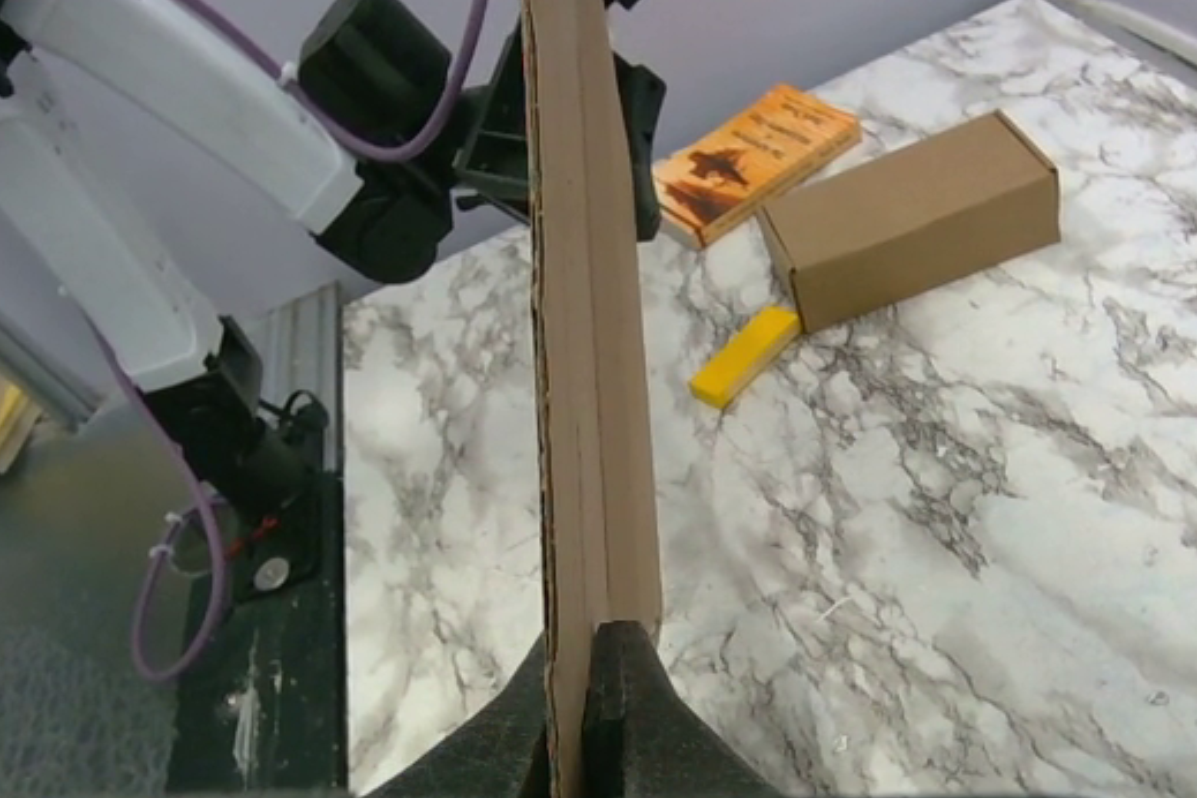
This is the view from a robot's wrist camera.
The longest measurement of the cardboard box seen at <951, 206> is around 18 centimeters.
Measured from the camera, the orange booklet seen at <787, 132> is 76 centimeters away.
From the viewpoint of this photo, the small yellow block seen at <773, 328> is 63 centimeters away.
